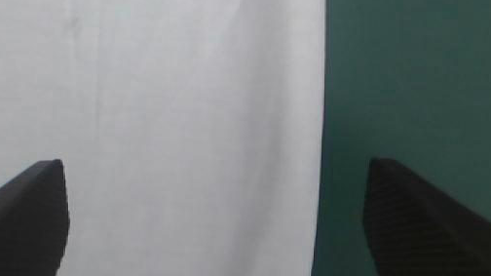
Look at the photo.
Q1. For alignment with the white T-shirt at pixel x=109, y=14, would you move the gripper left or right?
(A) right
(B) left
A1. (B) left

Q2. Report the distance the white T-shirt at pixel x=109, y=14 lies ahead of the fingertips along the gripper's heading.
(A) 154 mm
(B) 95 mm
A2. (A) 154 mm

